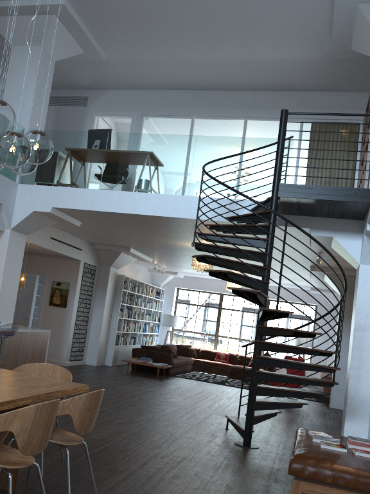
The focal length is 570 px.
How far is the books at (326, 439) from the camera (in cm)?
545.9
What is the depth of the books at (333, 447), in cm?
519.1
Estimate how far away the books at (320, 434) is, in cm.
577.5
